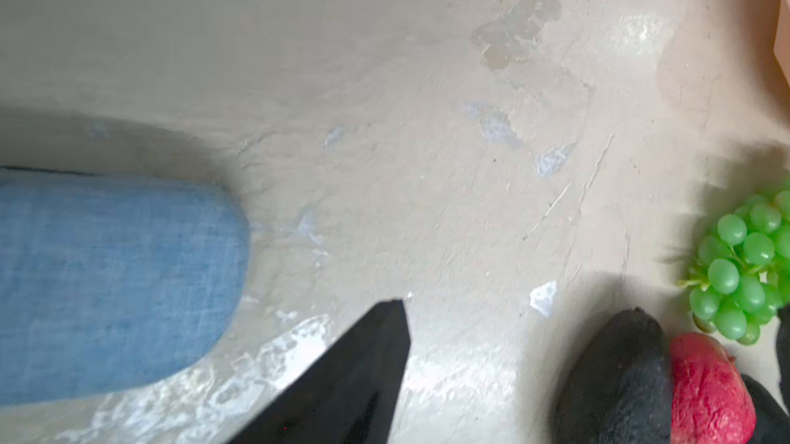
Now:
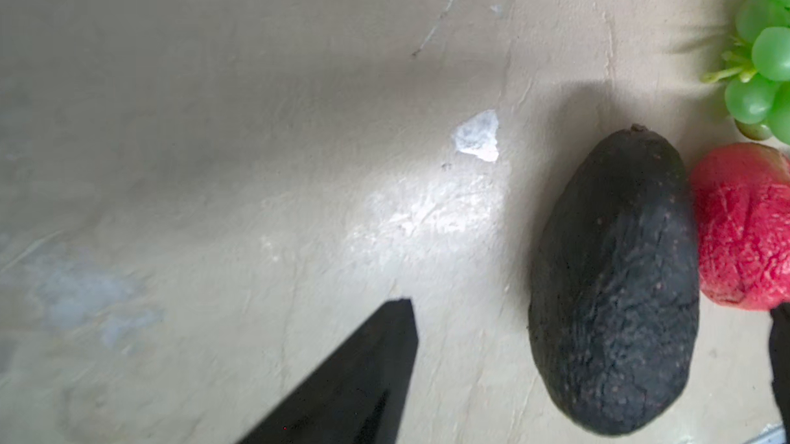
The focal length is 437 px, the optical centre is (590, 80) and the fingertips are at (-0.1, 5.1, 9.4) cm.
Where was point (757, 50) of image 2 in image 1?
[711, 272]
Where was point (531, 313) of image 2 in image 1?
[557, 436]
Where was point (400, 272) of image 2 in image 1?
[477, 389]
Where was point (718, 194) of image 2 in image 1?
[684, 364]
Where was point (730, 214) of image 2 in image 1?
[691, 378]
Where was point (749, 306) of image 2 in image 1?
out of view
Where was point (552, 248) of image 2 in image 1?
[583, 383]
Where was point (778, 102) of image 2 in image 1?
[721, 307]
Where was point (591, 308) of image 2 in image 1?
[612, 424]
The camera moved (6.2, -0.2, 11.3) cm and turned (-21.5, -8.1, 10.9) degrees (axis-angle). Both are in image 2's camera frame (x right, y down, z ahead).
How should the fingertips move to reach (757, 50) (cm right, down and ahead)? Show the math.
Same point in image 1: (711, 272)
Lens distortion: small
Corrected for the turn = (711, 272) rotated by (21.5, 8.1, -10.9) degrees = (787, 72)
Shift in x = 787 − 757 = 30 px
Pixels from centre = 787 − 590 = 197 px
Depth = (focal length × move right − pixels from centre × move ahead) / shift = (437 × 6.2 − 197 × 11.3) / 30 = (2709.4 − 2226.1) / 30 = 483.3 / 30 = 16.1 cm
Right of the camera = (x − centre x) × depth / focal length = (757 − 590) × 16.1 / 437 = 6.2 cm
Down from the camera = (y − centre y) × depth / focal length = (50 − 80) × 16.1 / 437 = -1.1 cm
Offset = (right, down, depth) − fingertips = (6.2, -1.1, 16.1) − (-0.1, 5.1, 9.4) = (6.3, -6.2, 6.7) cm
If I closed now, would that point be between the fingertips? no
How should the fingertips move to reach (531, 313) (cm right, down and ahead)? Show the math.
Same point in image 1: (557, 436)
Lens distortion: small
Corrected for the turn = (557, 436) rotated by (21.5, 8.1, -10.9) degrees = (662, 216)
Shift in x = 662 − 531 = 131 px
Pixels from centre = 662 − 590 = 72 px
Depth = (focal length × move right − pixels from centre × move ahead) / shift = (437 × 6.2 − 72 × 11.3) / 131 = (2709.4 − 813.6) / 131 = 1895.8 / 131 = 14.5 cm
Right of the camera ≈ -2.0 cm
Down from the camera ≈ 7.3 cm
Offset = (right, down, depth) − fingertips = (-2.0, 7.3, 14.5) − (-0.1, 5.1, 9.4) = (-1.9, 2.2, 5.1) cm
If I closed now, would that point be between the fingertips? no
